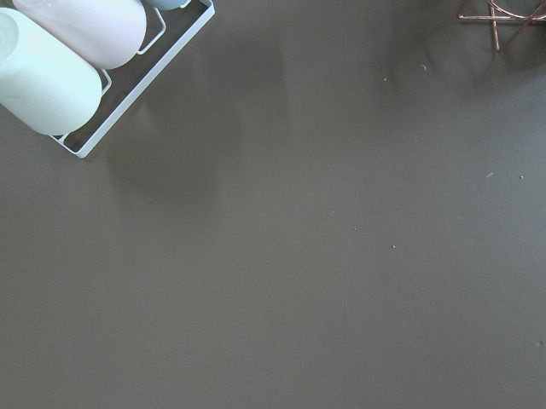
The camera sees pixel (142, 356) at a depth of 15 inches.
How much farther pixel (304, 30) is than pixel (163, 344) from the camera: 3 inches.
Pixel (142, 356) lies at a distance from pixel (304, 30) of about 15 inches.
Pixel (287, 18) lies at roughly 18 inches from the camera.
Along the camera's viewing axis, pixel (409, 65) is 17 inches out.
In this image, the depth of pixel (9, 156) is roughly 17 inches.
